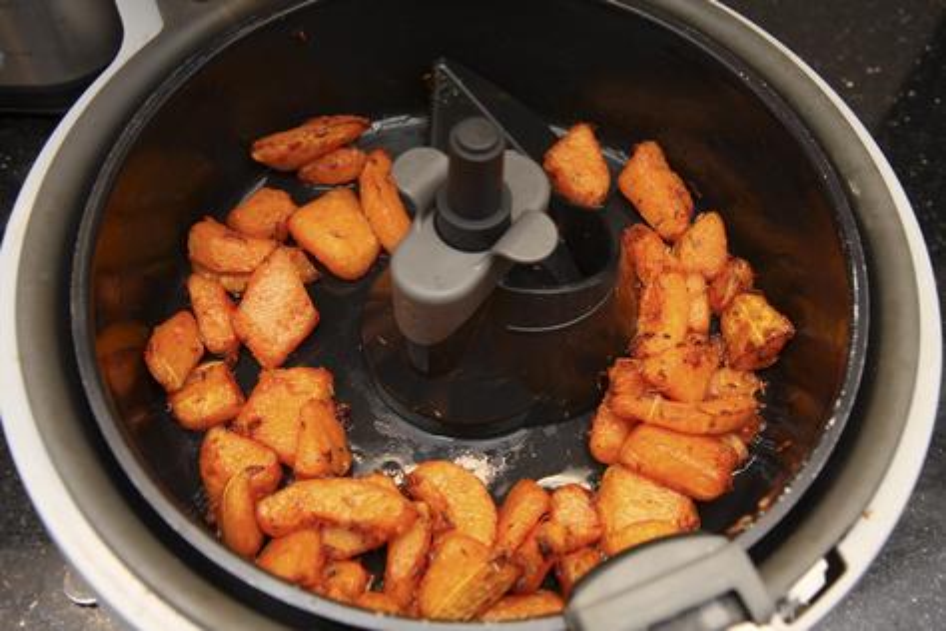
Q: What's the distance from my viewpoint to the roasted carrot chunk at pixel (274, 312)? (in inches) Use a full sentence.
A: The distance from the camera to the roasted carrot chunk at pixel (274, 312) is 20.6 inches.
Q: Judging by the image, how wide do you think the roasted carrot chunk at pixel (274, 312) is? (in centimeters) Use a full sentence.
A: Edge to edge, the roasted carrot chunk at pixel (274, 312) spans 2.7 centimeters.
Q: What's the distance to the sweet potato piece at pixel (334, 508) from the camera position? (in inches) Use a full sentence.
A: The z-distance from the camera to the sweet potato piece at pixel (334, 508) is 18.9 inches.
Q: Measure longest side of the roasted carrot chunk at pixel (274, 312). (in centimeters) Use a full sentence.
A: In real life, the roasted carrot chunk at pixel (274, 312) is about 3.9 centimeters long.
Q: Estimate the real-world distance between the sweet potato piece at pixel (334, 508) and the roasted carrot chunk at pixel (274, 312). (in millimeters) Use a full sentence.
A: The sweet potato piece at pixel (334, 508) and the roasted carrot chunk at pixel (274, 312) sit about 78 millimeters from each other.
